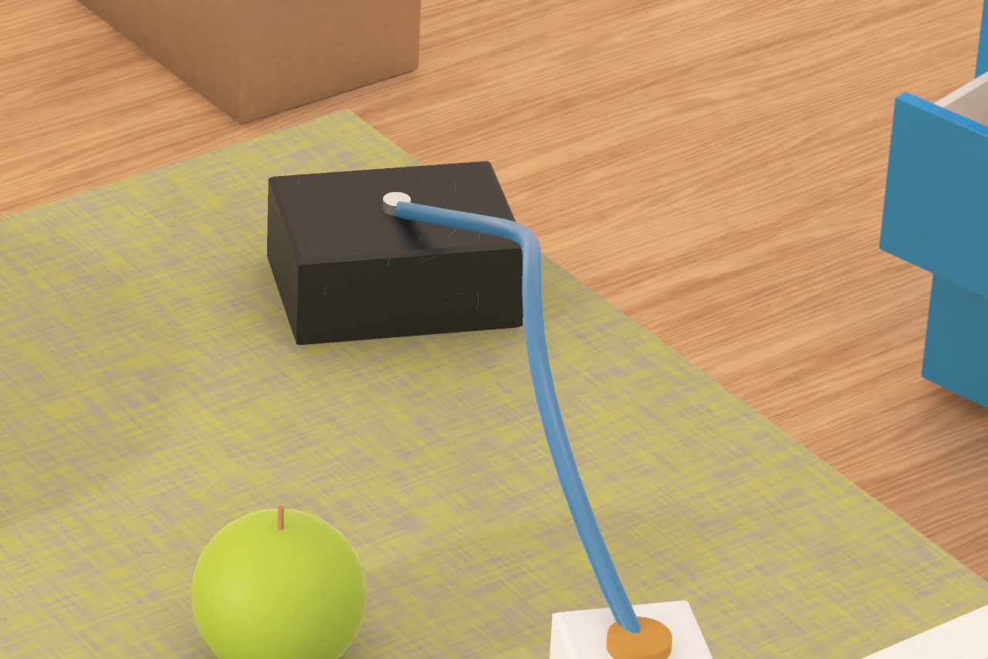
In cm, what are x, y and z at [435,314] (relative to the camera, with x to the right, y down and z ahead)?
(-2.6, -0.7, 191.1)

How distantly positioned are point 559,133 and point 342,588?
1880 millimetres

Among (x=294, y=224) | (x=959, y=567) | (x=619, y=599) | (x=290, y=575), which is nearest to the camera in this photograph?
(x=619, y=599)

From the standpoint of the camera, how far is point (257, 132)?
3510 mm

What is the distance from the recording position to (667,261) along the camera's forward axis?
3369 millimetres

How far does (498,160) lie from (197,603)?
72.00 inches

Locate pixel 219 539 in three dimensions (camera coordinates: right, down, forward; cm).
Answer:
(-10.7, 8.2, 168.3)

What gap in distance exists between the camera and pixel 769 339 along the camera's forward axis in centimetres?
328.0

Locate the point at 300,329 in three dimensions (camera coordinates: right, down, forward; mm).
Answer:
(-85, 0, 1900)

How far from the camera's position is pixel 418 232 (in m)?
1.91

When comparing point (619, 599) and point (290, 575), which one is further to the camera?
point (290, 575)

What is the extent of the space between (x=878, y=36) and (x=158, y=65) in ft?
2.02

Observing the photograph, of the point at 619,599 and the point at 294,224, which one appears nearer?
the point at 619,599

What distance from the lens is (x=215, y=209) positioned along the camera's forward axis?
6.567 feet

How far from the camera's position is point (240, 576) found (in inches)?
65.55

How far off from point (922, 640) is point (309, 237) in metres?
0.66

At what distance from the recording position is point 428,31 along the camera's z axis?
12.035 ft

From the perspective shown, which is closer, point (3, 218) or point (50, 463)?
point (50, 463)

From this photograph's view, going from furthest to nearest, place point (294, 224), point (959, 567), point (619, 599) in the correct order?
point (294, 224) → point (959, 567) → point (619, 599)

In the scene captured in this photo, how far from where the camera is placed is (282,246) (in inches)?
75.54

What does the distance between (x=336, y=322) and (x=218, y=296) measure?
0.07m

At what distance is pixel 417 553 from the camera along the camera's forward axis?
5.830 ft

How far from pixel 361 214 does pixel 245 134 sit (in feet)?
5.25
